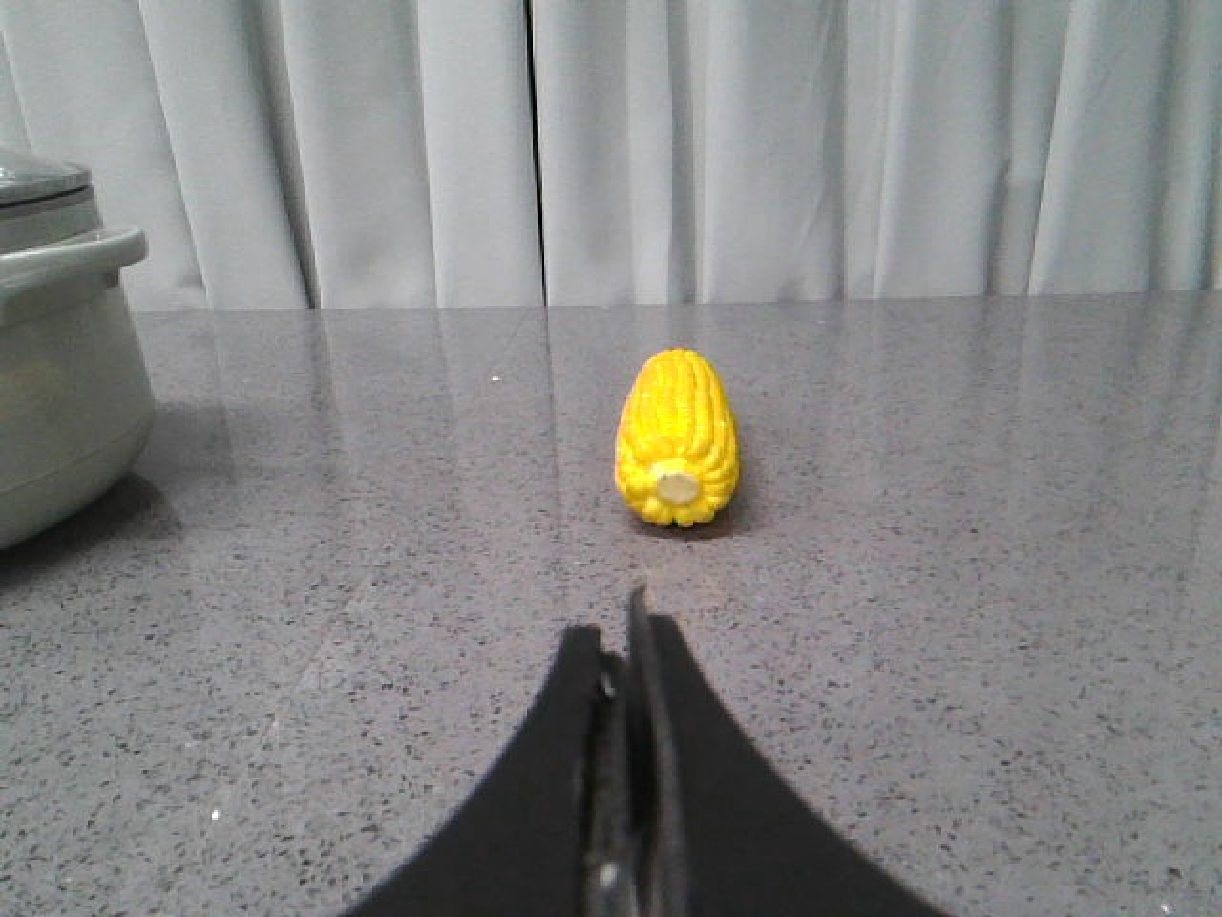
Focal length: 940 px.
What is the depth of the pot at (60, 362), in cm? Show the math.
Real span ≈ 14.1 cm
Edges: (77, 167), (77, 509)
Span in the image = 509 - 167 = 342 px
Distance from the camera = focal length · real span / span in the image = 940 · 14.1 / 342 = 38.8 cm
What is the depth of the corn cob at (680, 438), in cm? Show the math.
Real span ≈ 5.1 cm
Edges: (615, 438), (737, 438)
Span in the image = 737 - 615 = 122 px
Distance from the camera = focal length · real span / span in the image = 940 · 5.1 / 122 = 39.3 cm
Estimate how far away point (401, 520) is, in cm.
40.4
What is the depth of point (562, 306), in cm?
77.2
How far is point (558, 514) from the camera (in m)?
0.402
